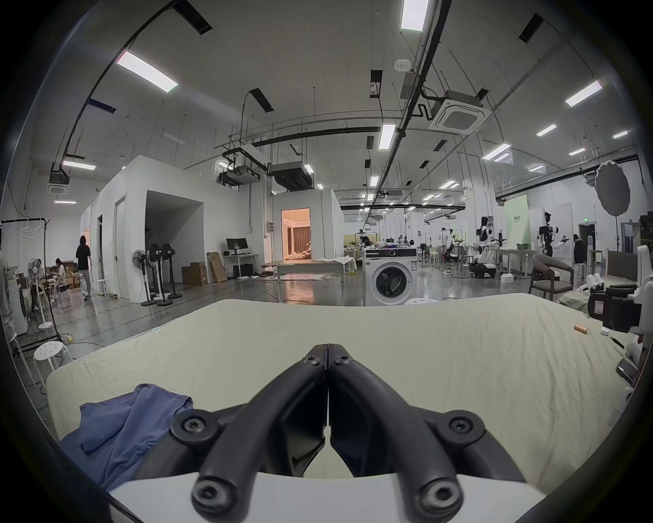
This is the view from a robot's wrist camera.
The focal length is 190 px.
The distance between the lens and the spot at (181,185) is 378 cm.
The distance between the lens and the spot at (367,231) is 793 cm.
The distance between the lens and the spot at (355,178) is 856 cm.
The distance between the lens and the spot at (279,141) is 425 cm.
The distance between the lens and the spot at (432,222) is 743 cm.
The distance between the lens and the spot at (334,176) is 868 cm.
